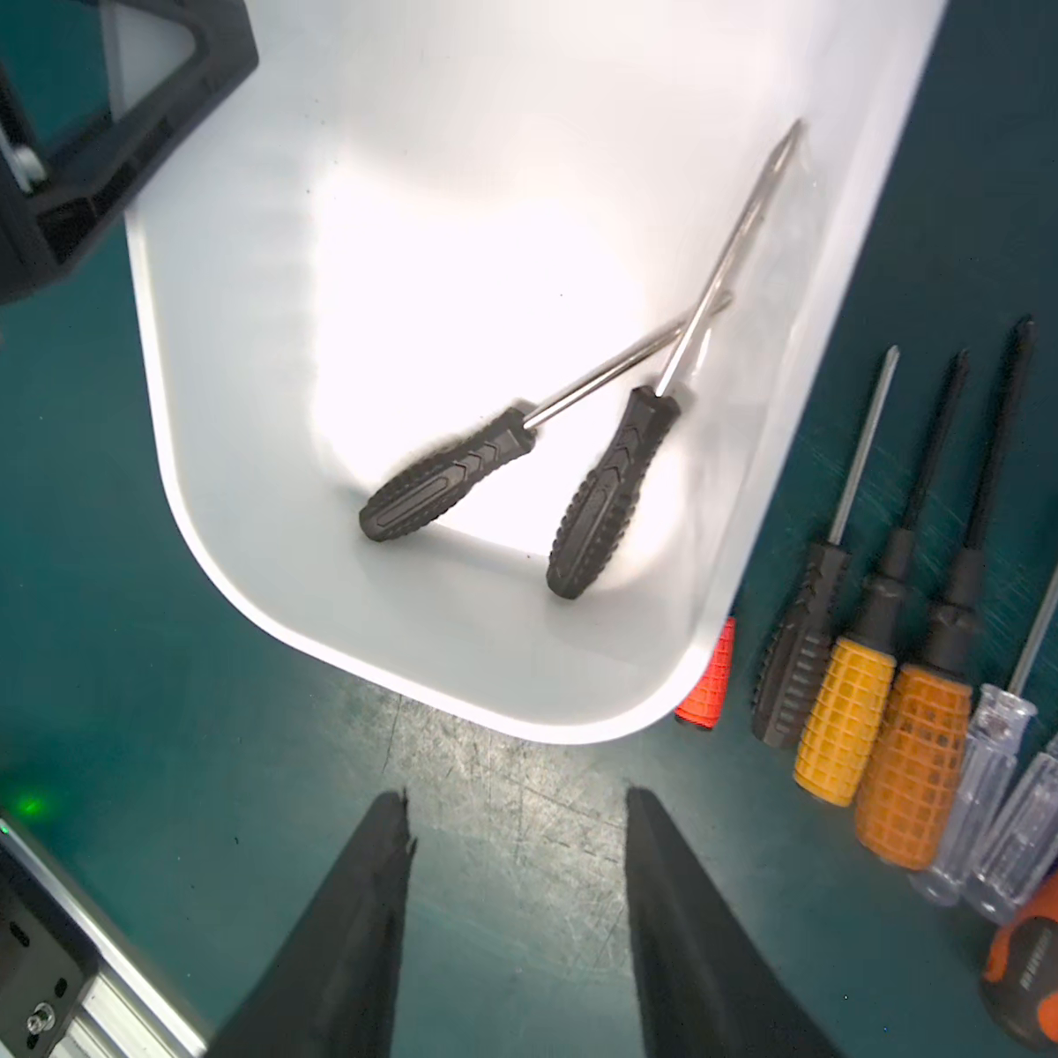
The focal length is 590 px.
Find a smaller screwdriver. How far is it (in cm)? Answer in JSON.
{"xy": [428, 487], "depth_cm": 21.6}
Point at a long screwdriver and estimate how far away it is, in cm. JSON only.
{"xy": [599, 512], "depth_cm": 20.0}
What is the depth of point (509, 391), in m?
0.22
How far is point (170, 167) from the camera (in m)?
0.16
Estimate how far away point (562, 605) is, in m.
0.21
